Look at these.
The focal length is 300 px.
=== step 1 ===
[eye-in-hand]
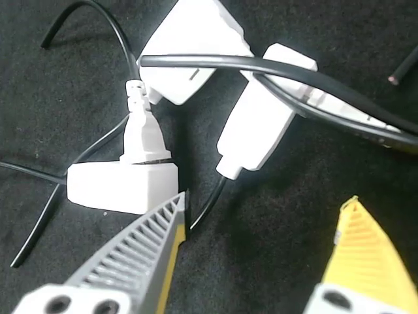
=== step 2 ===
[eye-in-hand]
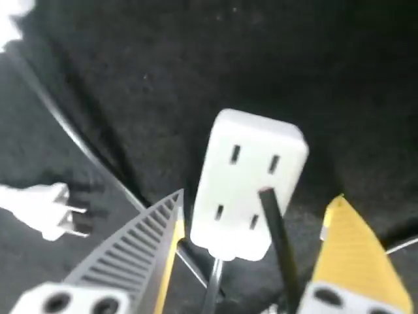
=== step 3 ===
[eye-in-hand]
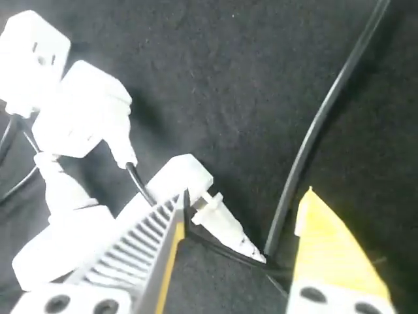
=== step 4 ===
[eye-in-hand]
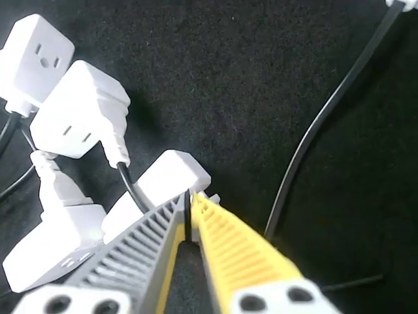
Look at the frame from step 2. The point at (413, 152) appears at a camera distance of 10.2 centimeters.
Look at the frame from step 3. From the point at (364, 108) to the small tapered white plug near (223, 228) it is 8.8 centimeters.
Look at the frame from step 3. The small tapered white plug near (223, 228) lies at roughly 13.8 centimeters from the camera.
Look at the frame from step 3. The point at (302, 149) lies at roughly 14.6 centimeters from the camera.
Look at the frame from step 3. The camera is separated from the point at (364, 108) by 14.2 centimeters.
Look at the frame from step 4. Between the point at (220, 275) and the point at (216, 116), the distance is 8.7 centimeters.
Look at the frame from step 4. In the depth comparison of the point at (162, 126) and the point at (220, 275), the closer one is the point at (220, 275).
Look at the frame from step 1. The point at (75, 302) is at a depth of 6.9 centimeters.
